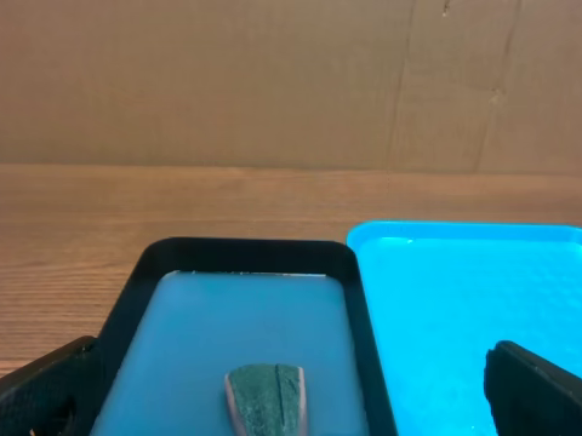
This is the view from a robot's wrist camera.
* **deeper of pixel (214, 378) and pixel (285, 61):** pixel (285, 61)
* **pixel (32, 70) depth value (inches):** 22
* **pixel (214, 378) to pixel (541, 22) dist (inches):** 24
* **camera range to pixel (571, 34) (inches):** 21
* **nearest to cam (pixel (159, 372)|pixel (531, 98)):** pixel (159, 372)
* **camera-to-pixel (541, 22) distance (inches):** 21
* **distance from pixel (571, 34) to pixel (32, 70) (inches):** 29
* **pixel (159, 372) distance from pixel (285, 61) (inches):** 17
